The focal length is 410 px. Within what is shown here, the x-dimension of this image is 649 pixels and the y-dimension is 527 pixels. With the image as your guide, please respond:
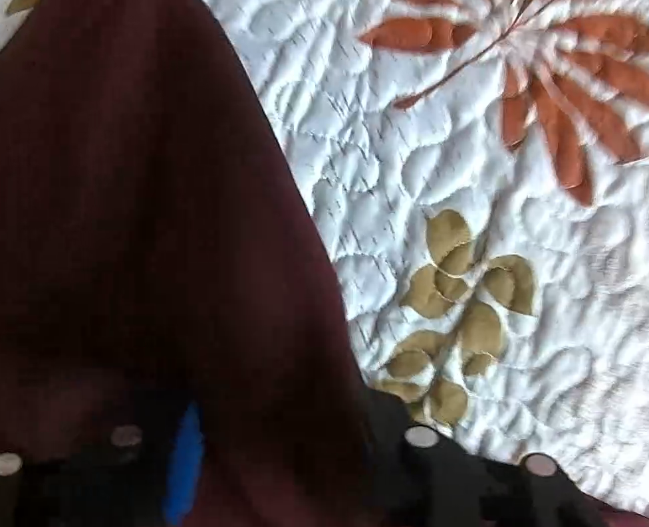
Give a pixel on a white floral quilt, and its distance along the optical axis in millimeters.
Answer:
(538, 224), 149 millimeters

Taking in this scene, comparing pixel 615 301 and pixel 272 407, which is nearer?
pixel 272 407

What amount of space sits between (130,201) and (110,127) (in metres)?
0.027

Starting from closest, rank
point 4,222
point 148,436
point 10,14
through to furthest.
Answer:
1. point 148,436
2. point 4,222
3. point 10,14

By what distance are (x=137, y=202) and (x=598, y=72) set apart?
0.211 metres

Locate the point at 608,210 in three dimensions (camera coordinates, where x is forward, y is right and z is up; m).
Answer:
(0.151, 0.130, 0.024)

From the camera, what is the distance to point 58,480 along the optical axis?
0.186 feet

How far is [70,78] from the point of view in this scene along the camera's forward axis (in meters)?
0.116

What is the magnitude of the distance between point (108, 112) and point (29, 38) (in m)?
0.062

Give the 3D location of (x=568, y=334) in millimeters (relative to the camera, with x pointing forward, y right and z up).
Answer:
(152, 106, -30)

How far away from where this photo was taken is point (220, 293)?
0.389 ft

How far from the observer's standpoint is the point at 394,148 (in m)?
0.145

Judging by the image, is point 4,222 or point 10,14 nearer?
point 4,222

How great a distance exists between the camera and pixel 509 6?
0.146 metres

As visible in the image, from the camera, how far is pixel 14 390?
118 mm

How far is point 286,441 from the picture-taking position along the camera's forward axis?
129 millimetres

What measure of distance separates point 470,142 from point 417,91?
28 mm

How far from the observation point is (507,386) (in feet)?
0.496
